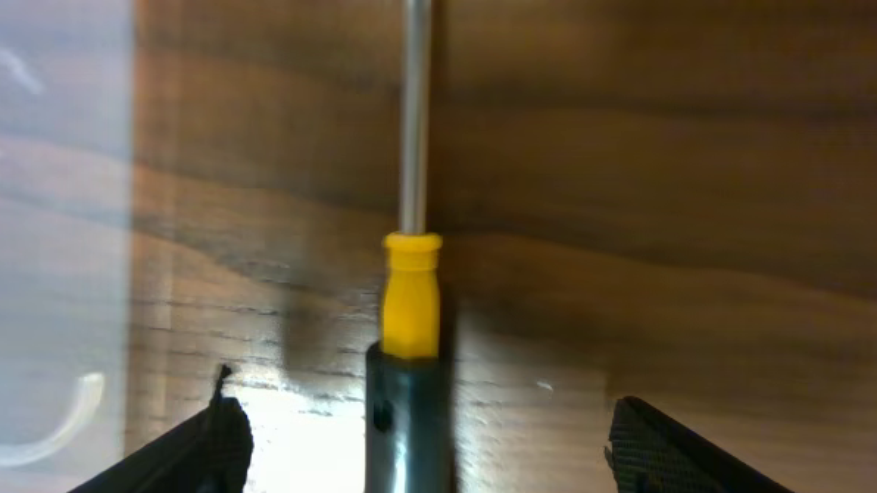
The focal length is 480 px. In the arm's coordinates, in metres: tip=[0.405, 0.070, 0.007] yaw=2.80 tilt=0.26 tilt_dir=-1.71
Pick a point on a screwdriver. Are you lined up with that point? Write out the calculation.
Screwdriver: at (408, 318)
Where the gripper would land: (426, 434)
Offset right in the image ≈ -0.004 m
Offset up in the image ≈ 0.024 m
Image right, in the arm's axes = (cos(yaw), sin(yaw)) = (cos(2.80), sin(2.80)) = (-0.942, 0.335)
Image up, in the arm's axes = (-sin(yaw), cos(yaw)) = (-0.335, -0.942)
Move = offset right * image right + offset up * image up = -0.004 * (-0.942, 0.335) + 0.024 * (-0.335, -0.942) = (-0.004, -0.024) m
Goal = tip + move = (0.405, 0.070) + (-0.004, -0.024) = (0.401, 0.046) m
Length of the move = sqrt((-0.004)^2 + (-0.024)^2) = 0.024 m
Lined up (within 0.02 m)? 0.024 >= 0.02, so no
